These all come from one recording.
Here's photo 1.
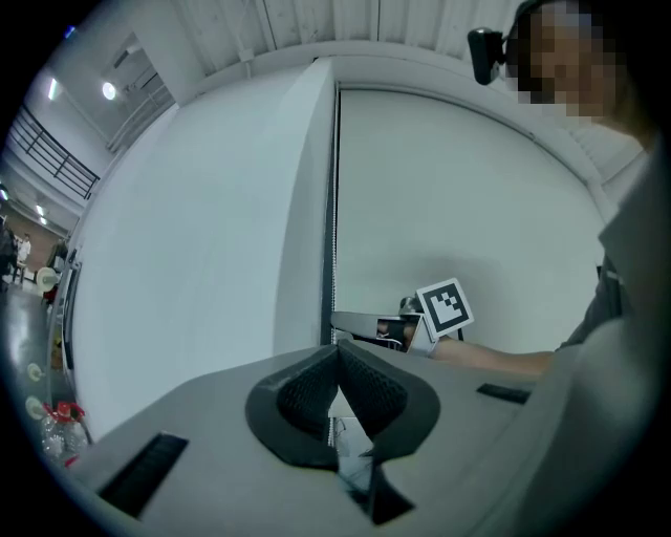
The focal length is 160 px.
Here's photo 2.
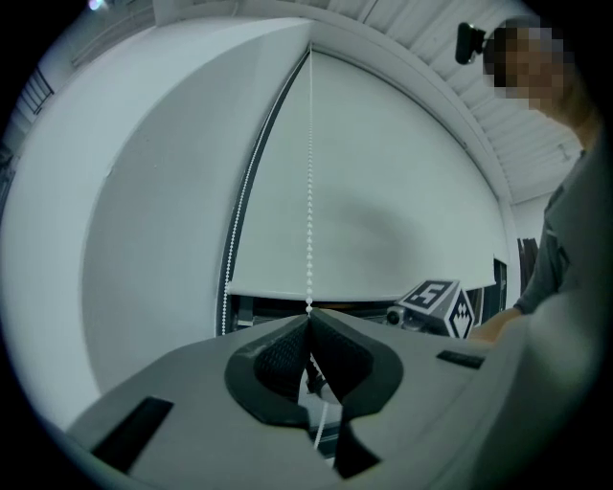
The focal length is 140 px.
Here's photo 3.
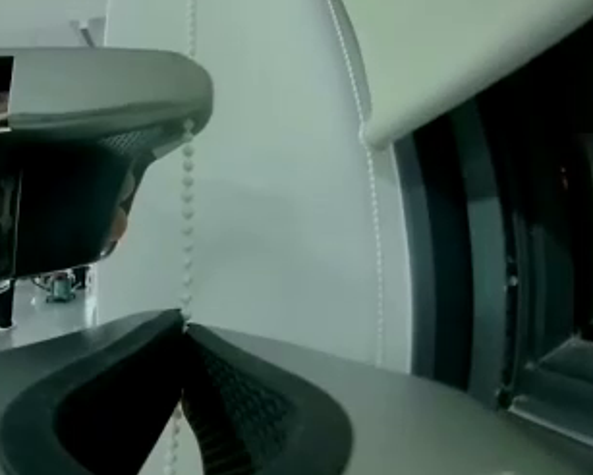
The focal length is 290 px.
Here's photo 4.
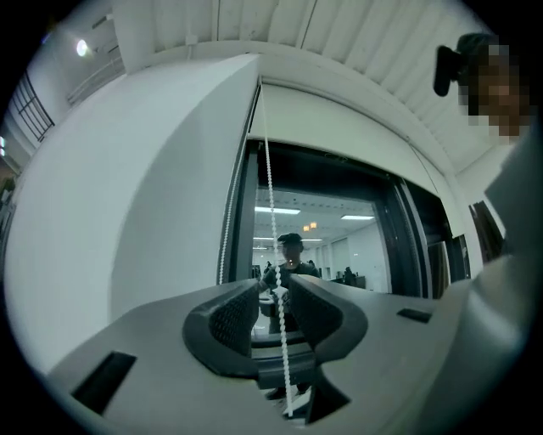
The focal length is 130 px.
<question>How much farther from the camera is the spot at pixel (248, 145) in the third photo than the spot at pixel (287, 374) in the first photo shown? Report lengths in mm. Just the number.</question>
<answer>167</answer>
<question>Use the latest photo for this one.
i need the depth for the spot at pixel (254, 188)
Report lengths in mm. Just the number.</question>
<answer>375</answer>
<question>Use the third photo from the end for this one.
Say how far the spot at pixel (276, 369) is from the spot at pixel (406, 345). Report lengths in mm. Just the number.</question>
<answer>67</answer>
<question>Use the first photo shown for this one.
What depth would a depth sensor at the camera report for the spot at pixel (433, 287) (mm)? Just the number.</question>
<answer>201</answer>
